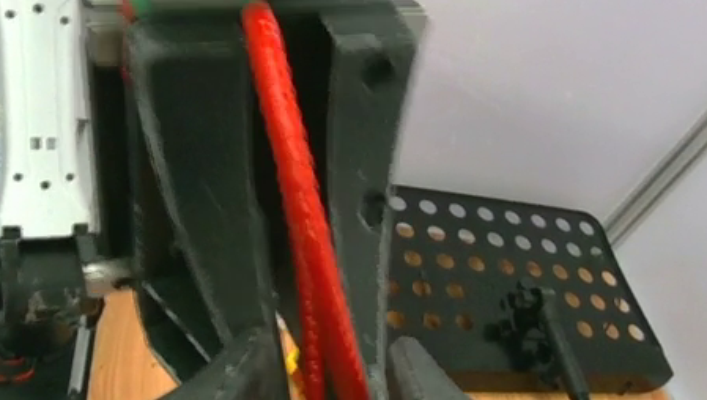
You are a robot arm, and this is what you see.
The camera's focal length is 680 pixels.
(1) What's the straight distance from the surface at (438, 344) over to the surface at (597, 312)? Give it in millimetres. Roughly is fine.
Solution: 251 mm
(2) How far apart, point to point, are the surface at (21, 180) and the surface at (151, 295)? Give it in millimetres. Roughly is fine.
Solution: 353 mm
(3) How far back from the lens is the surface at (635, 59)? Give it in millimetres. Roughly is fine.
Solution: 836 mm
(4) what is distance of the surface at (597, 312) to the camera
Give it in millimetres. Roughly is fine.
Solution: 842 mm
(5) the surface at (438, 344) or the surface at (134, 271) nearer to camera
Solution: the surface at (134, 271)
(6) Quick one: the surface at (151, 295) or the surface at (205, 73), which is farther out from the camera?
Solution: the surface at (151, 295)
